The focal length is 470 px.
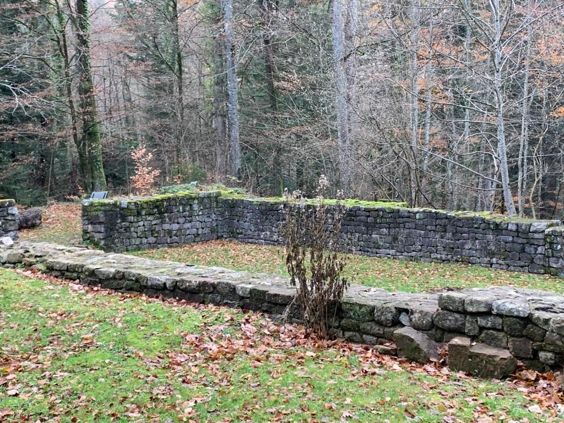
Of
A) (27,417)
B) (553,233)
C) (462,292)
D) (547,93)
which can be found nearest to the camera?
(27,417)

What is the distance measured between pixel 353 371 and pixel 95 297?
4073 mm

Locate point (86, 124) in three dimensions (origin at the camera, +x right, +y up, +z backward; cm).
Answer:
(-757, 335, -1830)

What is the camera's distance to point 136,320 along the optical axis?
5.46 meters

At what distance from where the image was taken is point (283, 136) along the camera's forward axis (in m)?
19.6

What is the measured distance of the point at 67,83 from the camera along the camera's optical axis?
61.3 feet

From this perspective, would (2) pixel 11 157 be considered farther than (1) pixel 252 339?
Yes

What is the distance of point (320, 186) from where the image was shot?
17.7 ft

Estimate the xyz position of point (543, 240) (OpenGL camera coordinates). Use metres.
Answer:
(5.50, -0.61, -9.97)

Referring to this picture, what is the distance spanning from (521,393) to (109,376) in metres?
3.36

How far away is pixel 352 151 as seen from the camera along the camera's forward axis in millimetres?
15742

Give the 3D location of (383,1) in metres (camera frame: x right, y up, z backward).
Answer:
(3.02, 6.25, -14.12)

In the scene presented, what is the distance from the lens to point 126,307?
6082mm

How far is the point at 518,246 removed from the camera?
33.9 ft

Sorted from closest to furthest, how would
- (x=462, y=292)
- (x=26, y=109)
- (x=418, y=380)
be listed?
1. (x=418, y=380)
2. (x=462, y=292)
3. (x=26, y=109)

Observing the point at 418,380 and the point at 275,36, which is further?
the point at 275,36

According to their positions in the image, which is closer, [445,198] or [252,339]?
[252,339]

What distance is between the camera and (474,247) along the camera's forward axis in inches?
432

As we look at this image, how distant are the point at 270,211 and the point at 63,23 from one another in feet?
38.6

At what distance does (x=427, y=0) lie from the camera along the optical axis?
12.3 metres

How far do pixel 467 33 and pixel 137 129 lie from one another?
15002mm

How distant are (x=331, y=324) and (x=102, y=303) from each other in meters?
3.14

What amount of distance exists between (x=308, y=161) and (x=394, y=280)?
407 inches
